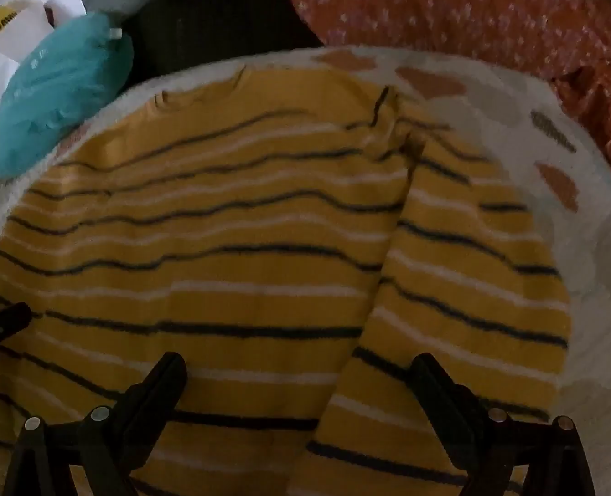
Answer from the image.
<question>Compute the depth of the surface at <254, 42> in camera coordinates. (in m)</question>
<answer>0.385 m</answer>
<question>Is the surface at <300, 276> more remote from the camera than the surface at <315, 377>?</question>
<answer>yes</answer>
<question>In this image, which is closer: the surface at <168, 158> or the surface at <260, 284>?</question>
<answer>the surface at <260, 284></answer>
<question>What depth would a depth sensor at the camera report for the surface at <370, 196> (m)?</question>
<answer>0.166 m</answer>
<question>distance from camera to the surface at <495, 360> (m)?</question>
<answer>0.114 m</answer>
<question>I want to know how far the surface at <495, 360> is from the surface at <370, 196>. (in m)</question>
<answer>0.120 m</answer>
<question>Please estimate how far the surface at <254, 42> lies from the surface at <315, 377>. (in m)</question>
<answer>0.504 m</answer>
